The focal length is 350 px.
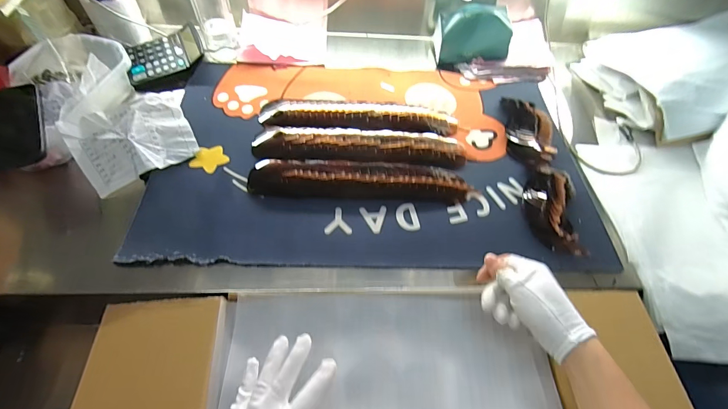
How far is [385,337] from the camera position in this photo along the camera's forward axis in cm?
43.5

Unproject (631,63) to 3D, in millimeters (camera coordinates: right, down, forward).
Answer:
(517, -273, 677)

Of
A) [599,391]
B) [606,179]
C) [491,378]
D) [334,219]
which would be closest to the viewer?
[599,391]

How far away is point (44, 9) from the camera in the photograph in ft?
2.041

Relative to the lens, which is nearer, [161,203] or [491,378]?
[491,378]

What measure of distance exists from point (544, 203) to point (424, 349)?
0.934 feet

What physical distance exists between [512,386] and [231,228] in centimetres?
41.7

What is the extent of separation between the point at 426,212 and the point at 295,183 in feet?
0.668

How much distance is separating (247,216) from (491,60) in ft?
1.880

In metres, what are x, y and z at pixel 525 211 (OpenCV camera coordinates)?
(0.248, 0.011, 0.535)

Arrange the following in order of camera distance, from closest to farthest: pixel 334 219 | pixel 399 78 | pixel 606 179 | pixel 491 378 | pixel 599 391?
pixel 599 391 < pixel 491 378 < pixel 334 219 < pixel 606 179 < pixel 399 78

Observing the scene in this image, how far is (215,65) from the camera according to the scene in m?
0.687

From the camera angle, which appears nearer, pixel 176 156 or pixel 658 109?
pixel 176 156

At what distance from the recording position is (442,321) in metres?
0.449

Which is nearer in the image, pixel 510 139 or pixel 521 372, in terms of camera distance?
pixel 521 372

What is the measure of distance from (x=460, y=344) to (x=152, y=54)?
736mm

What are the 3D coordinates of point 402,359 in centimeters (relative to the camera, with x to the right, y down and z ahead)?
(4.6, 19.0, 42.4)

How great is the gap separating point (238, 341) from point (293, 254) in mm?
126

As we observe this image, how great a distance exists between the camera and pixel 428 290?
0.464m

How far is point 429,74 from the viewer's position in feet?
2.295

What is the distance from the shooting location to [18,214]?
55.0 cm

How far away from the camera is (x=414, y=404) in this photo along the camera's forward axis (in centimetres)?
39.9

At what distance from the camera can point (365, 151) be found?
56.9 centimetres
